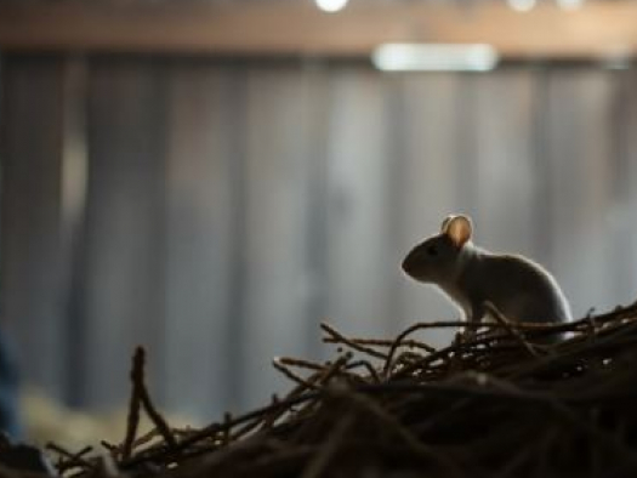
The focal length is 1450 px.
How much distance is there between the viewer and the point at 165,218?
4147 millimetres

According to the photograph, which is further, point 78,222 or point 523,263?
point 78,222

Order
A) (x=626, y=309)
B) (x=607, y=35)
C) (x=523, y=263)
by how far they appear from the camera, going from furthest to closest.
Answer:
(x=607, y=35), (x=523, y=263), (x=626, y=309)

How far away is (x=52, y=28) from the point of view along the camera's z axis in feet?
13.2

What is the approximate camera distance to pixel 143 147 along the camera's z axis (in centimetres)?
416

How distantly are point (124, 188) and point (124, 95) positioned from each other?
27 cm

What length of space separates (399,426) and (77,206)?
350cm

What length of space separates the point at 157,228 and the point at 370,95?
717 millimetres

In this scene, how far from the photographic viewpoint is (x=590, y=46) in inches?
156

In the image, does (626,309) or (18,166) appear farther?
(18,166)

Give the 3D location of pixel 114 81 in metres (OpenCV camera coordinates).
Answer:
(-0.58, -0.45, 4.16)

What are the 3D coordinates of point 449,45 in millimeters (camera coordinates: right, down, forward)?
(358, -528, 3951)

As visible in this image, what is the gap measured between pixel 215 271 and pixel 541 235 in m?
0.93

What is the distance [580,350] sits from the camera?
2.85 ft

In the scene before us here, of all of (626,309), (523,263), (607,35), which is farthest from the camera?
(607,35)

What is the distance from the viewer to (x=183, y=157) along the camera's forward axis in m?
4.14

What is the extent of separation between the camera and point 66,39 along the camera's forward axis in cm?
403

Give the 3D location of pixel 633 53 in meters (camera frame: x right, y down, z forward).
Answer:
(0.87, -0.51, 4.00)

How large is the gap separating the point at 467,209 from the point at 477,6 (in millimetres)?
566

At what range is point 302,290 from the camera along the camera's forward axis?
4.12 metres

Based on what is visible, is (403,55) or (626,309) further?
(403,55)

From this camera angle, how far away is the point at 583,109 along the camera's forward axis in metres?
4.10

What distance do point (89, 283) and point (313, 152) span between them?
739 mm
